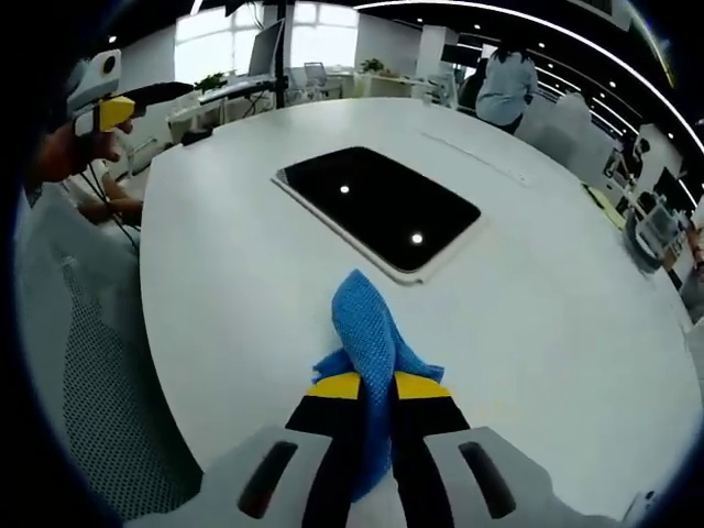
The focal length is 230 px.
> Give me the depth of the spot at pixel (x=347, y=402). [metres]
0.076
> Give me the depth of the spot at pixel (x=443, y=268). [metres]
0.197
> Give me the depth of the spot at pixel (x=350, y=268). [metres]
0.188
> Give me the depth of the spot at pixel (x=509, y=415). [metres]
0.115
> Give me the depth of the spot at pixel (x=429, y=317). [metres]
0.165
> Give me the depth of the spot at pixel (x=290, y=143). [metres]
0.366
